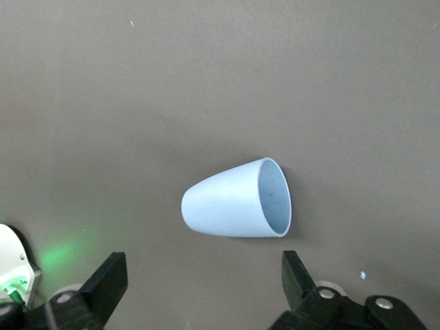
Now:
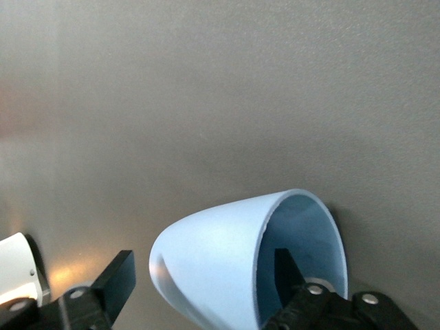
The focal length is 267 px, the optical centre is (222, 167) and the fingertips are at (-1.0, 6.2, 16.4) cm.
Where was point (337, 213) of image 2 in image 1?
[284, 171]
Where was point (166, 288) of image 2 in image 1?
[200, 226]
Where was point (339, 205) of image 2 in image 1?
[286, 166]
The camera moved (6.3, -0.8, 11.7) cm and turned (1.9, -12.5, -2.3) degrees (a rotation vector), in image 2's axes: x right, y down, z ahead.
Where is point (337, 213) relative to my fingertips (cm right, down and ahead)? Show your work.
Same point in image 1: (284, 171)
Lens distortion: small
Corrected for the turn = (284, 171) rotated by (-1.9, 12.5, 2.3) degrees = (349, 184)
Disparity in y = 184 - 213 = -29 px
Pixels from centre = 184 - 167 = 17 px
Depth = (focal length * move down - pixels from centre * move ahead) / disparity = (267 * (-0.8) - 17 * 11.7) / (-29) = (-213.6 - 198.9) / (-29) = -412.5 / (-29) = 14.2 cm
Right of the camera = (x - centre x) * depth / focal length = (337 - 222) * 14.2 / 267 = 6.1 cm
Down from the camera = (y - centre y) * depth / focal length = (213 - 167) * 14.2 / 267 = 2.4 cm
Offset = (right, down, depth) - fingertips = (6.1, 2.4, 14.2) - (-1.0, 6.2, 16.4) = (7.1, -3.8, -2.2) cm
If I closed now, would that point be between the fingertips? no
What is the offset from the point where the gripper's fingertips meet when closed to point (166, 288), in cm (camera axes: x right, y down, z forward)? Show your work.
Same point in image 1: (200, 226)
Lens distortion: small
Corrected for the turn = (200, 226) rotated by (-1.9, 12.5, 2.3) degrees = (256, 236)
Disparity in x = 256 - 166 = 90 px
Pixels from centre = 256 - 222 = 34 px
Depth = (focal length * move right - pixels from centre * move ahead) / disparity = (267 * 6.3 - 34 * 11.7) / 90 = (1682.1 - 397.8) / 90 = 1284.3 / 90 = 14.3 cm
Right of the camera = (x - centre x) * depth / focal length = (166 - 222) * 14.3 / 267 = -3.0 cm
Down from the camera = (y - centre y) * depth / focal length = (288 - 167) * 14.3 / 267 = 6.5 cm
Offset = (right, down, depth) - fingertips = (-3.0, 6.5, 14.3) - (-1.0, 6.2, 16.4) = (-2.0, 0.3, -2.1) cm
If I closed now, would that point be between the fingertips? yes
